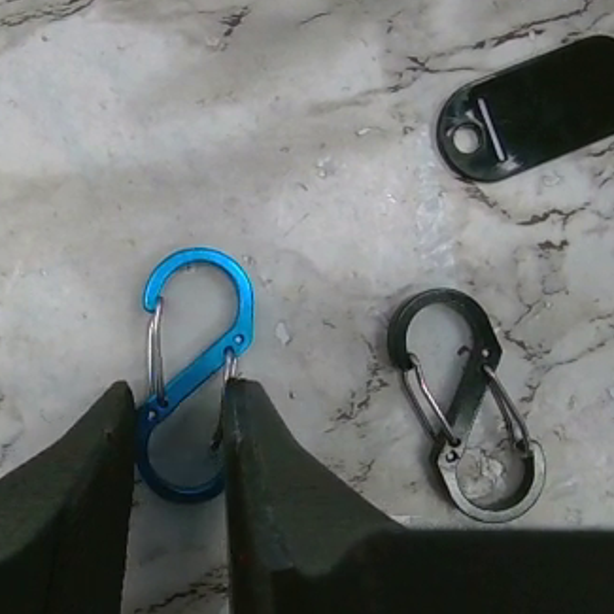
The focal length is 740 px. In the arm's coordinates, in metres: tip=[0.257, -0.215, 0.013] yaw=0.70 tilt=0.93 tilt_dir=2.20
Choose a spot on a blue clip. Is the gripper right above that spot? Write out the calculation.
Blue clip: at (206, 373)
Where the gripper would land: (179, 397)
Gap right in the image ≈ 0.005 m
Gap up in the image ≈ 0.005 m
Image right, in the arm's axes = (cos(yaw), sin(yaw)) = (cos(0.70), sin(0.70)) = (0.765, 0.644)
Image up, in the arm's axes = (-sin(yaw), cos(yaw)) = (-0.644, 0.765)
Move = gap right × image right + gap up × image up = 0.005 × (0.765, 0.644) + 0.005 × (-0.644, 0.765) = (0.001, 0.007) m
Goal = tip + move = (0.257, -0.215) + (0.001, 0.007) = (0.258, -0.208) m
Length of the move = √(0.001² + 0.007²) = 0.007 m
Lined up (within 0.02 m)? 0.007 < 0.02, so yes
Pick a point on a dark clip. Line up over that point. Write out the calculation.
Dark clip: at (469, 405)
Where the gripper would land: (179, 397)
Gap right in the image ≈ 0.061 m
Gap up in the image ≈ -0.003 m
Image right, in the arm's axes = (cos(yaw), sin(yaw)) = (cos(0.70), sin(0.70)) = (0.765, 0.644)
Image up, in the arm's axes = (-sin(yaw), cos(yaw)) = (-0.644, 0.765)
Move = gap right × image right + gap up × image up = 0.061 × (0.765, 0.644) + (-0.003) × (-0.644, 0.765) = (0.049, 0.037) m
Goal = tip + move = (0.257, -0.215) + (0.049, 0.037) = (0.306, -0.178) m
Length of the move = √(0.049² + 0.037²) = 0.061 m
Already lined up (within 0.02 m)? 0.061 ≥ 0.02, so no
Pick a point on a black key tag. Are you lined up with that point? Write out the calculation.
Black key tag: at (545, 108)
Where the gripper would land: (179, 397)
Gap right in the image ≈ 0.079 m
Gap up in the image ≈ 0.061 m
Image right, in the arm's axes = (cos(yaw), sin(yaw)) = (cos(0.70), sin(0.70)) = (0.765, 0.644)
Image up, in the arm's axes = (-sin(yaw), cos(yaw)) = (-0.644, 0.765)
Move = gap right × image right + gap up × image up = 0.079 × (0.765, 0.644) + 0.061 × (-0.644, 0.765) = (0.021, 0.098) m
Goal = tip + move = (0.257, -0.215) + (0.021, 0.098) = (0.278, -0.117) m
Length of the move = √(0.021² + 0.098²) = 0.100 m
Lined up (within 0.02 m)? 0.100 ≥ 0.02, so no
